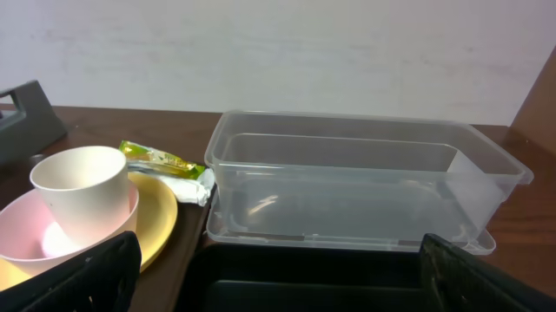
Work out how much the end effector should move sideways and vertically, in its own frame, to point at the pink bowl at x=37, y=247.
234 mm left, 126 mm down.
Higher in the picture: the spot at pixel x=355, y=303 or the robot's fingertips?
The robot's fingertips.
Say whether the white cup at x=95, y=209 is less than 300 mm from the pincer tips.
Yes.
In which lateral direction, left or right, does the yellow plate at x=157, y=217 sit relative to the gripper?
Left.
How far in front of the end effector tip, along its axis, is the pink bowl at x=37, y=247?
Roughly 138 mm.
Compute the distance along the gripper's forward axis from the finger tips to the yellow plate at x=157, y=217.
Roughly 182 mm.
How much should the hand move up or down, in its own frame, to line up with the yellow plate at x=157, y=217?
121 mm down.
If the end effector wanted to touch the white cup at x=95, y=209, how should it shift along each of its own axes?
159 mm left, 75 mm down, 131 mm forward.
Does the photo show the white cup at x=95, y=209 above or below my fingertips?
Above.
